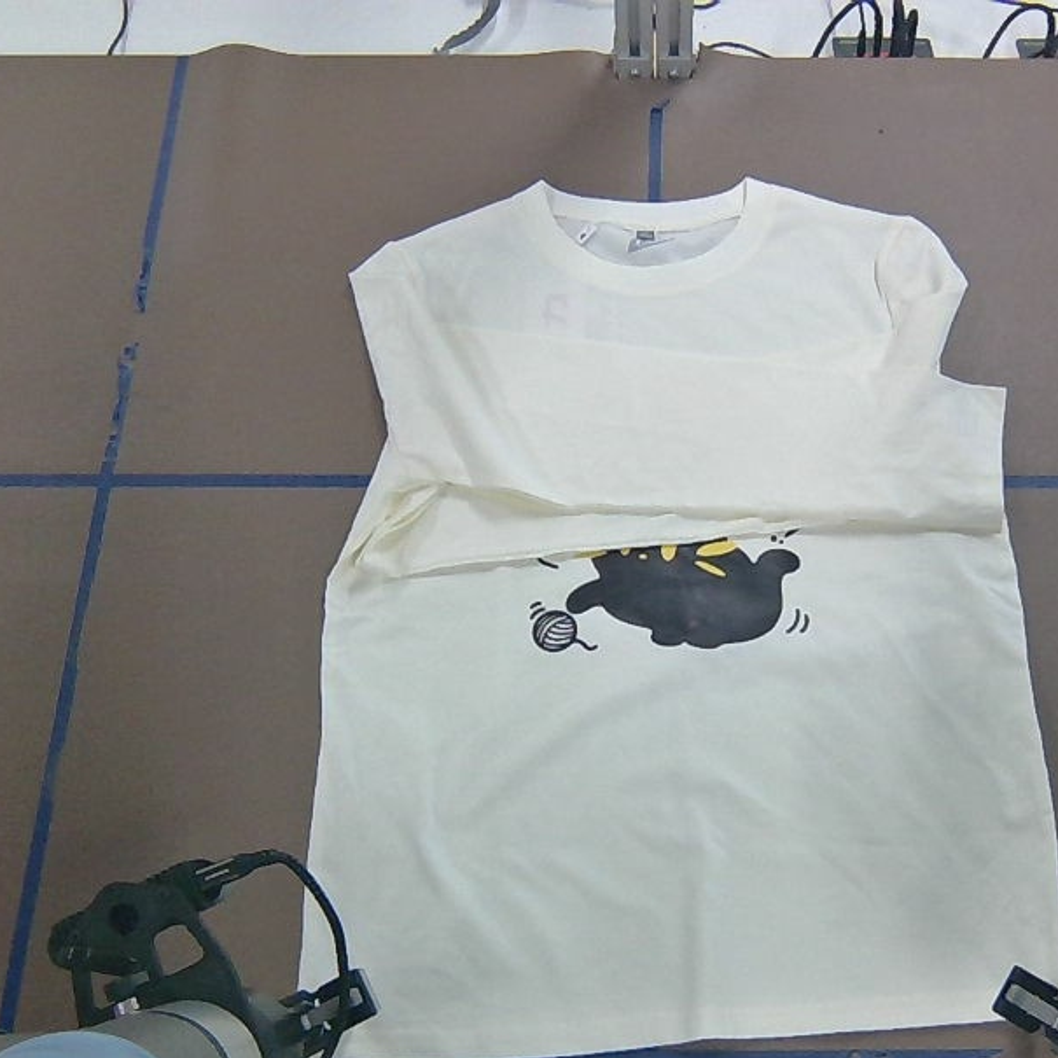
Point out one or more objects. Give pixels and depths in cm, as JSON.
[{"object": "aluminium frame post", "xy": [653, 39], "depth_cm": 98.9}]
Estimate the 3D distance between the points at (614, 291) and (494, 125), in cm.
20.0
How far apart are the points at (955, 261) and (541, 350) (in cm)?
33.5
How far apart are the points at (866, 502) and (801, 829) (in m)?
0.238
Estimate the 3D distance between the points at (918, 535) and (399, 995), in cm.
47.3
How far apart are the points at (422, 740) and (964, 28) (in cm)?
88.4
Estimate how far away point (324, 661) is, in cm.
84.9
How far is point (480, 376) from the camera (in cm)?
92.3
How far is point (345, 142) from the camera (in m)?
1.017
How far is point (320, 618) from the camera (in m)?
0.858
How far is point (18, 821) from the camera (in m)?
0.807
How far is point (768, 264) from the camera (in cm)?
97.1
